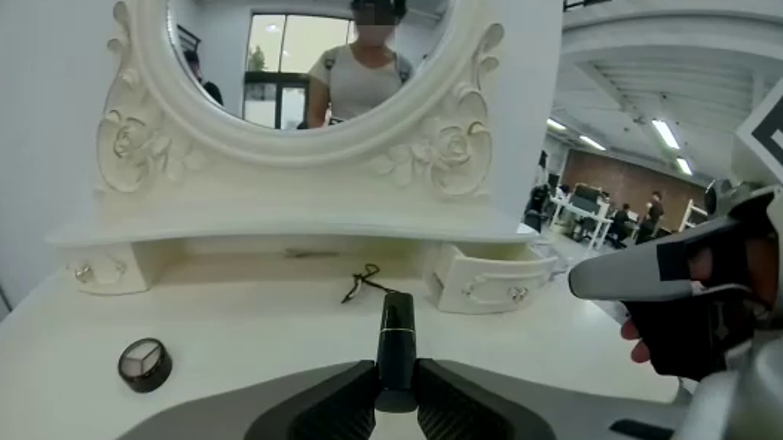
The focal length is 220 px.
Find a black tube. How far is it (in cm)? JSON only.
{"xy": [395, 344], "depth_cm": 11.3}
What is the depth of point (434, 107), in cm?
30.8
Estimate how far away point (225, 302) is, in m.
0.223
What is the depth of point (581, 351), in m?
0.223
